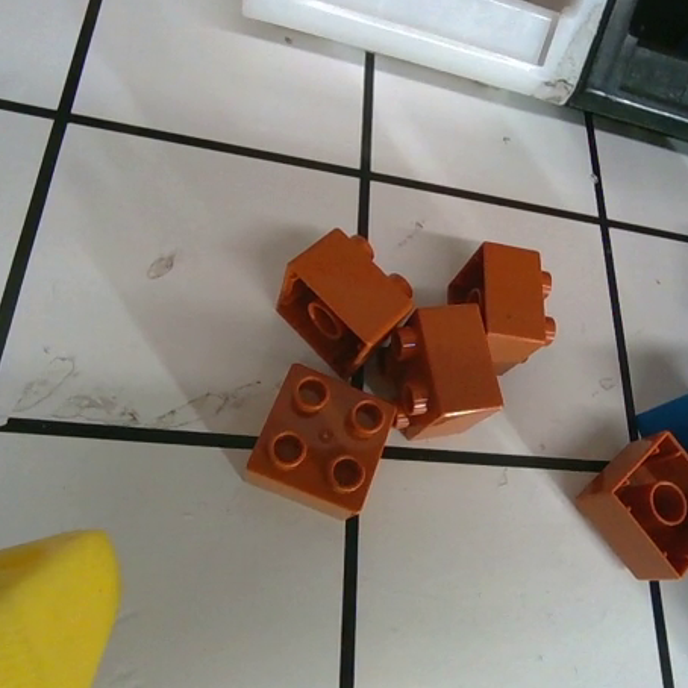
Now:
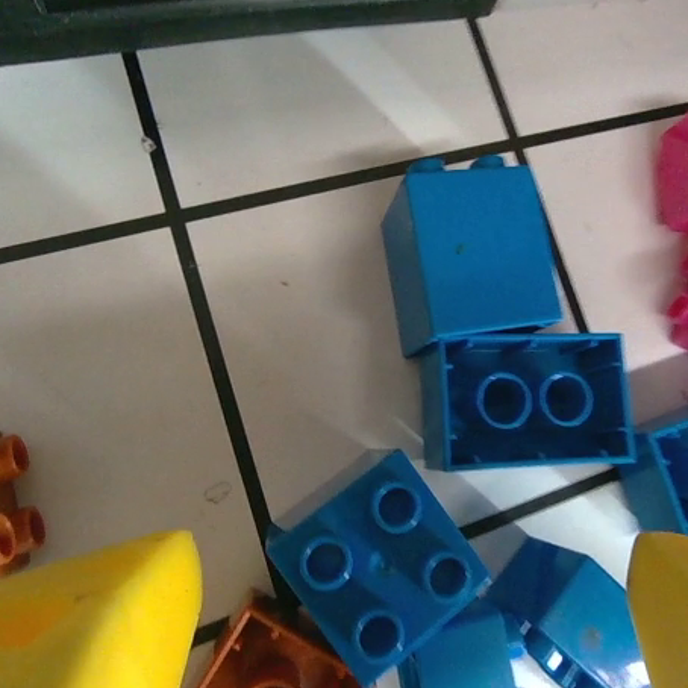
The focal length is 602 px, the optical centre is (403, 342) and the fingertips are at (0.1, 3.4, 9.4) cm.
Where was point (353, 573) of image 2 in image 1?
out of view
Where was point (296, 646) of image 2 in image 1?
[687, 466]
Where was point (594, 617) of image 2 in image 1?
out of view
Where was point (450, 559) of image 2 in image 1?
out of view
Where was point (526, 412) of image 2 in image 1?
out of view
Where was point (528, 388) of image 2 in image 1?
out of view
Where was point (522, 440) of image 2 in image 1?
out of view
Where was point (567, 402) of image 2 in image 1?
out of view
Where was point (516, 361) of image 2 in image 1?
out of view
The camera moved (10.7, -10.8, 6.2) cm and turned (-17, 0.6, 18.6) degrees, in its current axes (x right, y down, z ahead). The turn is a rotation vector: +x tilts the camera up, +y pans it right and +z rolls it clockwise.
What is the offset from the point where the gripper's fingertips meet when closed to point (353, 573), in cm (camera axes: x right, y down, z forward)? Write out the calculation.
Match in image 1: out of view, so can't triangulate
Estimated depth ≈ 11.0 cm
Right of the camera = (x - centre x) × depth / focal length = (353 - 403) × 11.0 / 602 = -0.9 cm
Down from the camera = (y - centre y) × depth / focal length = (573 - 342) × 11.0 / 602 = 4.2 cm
From the fingertips = (right, down, depth) - fingertips = (-0.9, 4.2, 11.0) - (0.1, 3.4, 9.4) = (-1.0, 0.8, 1.6) cm
Would the fingertips close on that exact spot? maybe
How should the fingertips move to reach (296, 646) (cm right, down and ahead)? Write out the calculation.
Match in image 1: (687, 466)
Lens distortion: small
Without the rotation = (687, 466) rotated by (17, -0.6, -18.6) degrees = (677, 192)
Parallax in y = 192 - 646 = -454 px
Pixels from centre = 192 - 342 = -150 px
Depth = (focal length × move down - pixels from centre × move ahead) / parallax = (602 × (-10.8) - (-150) × 6.2) / (-454) = (-6501.6 - (-930)) / (-454) = -5571.6 / (-454) = 12.3 cm
Right of the camera = (x - centre x) × depth / focal length = (296 - 403) × 12.3 / 602 = -2.2 cm
Down from the camera = (y - centre y) × depth / focal length = (646 - 342) × 12.3 / 602 = 6.2 cm
From the fingertips = (right, down, depth) - fingertips = (-2.2, 6.2, 12.3) - (0.1, 3.4, 9.4) = (-2.3, 2.8, 2.9) cm
Would the fingertips close on that exact spot? no
